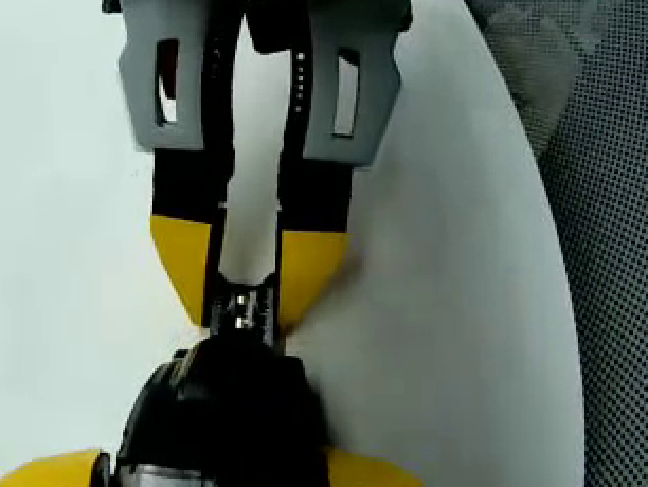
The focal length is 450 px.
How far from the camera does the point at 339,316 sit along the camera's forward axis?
0.601 ft

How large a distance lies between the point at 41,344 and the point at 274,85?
0.580 ft

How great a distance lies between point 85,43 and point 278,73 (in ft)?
0.43

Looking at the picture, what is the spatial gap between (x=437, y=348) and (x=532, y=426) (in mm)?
60

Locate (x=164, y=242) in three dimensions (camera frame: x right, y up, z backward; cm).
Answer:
(-5.4, 0.0, -14.5)

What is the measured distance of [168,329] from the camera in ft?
0.56

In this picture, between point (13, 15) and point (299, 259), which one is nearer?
point (299, 259)

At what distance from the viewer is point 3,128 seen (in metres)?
0.20

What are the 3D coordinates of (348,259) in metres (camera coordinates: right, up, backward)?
(0.011, -0.007, -0.195)

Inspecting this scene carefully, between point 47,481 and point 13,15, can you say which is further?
point 13,15

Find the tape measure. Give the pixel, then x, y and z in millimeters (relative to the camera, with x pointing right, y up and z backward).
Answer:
(217, 475), at (-18, -42, -72)

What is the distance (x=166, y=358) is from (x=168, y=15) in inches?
4.96

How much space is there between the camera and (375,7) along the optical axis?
0.384 ft

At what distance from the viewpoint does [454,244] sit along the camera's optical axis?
0.20 metres

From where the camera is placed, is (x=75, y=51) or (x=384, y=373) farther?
(x=75, y=51)

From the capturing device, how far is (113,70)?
230mm

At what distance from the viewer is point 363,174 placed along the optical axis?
21.5 cm

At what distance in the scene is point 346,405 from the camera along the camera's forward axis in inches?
6.60
